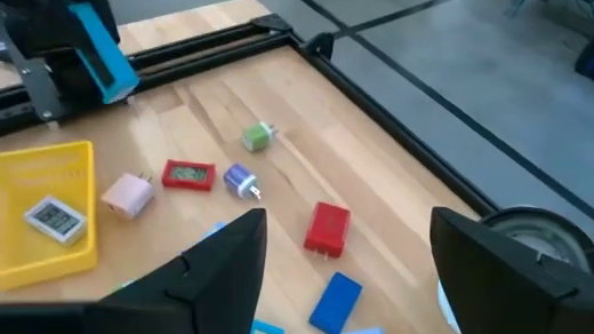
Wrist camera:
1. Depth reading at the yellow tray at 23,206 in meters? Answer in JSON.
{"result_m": 0.45}
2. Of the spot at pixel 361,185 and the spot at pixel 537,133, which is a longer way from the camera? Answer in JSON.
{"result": "spot at pixel 537,133"}
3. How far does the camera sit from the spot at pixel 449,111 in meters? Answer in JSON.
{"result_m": 1.96}
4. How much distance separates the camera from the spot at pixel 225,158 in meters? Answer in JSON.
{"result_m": 0.53}
